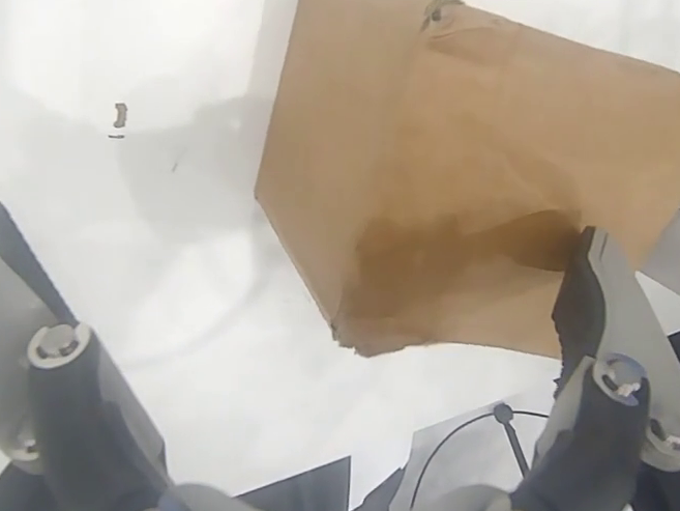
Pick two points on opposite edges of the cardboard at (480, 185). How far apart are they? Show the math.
Actual size ≈ 7.7 cm
Edges: (429, 342), (532, 28)
Apparent size = √((532 - 429)² + (342 - 28)²) = 330 px
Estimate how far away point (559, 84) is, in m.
0.099
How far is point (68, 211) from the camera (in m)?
0.162
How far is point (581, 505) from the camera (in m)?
0.064
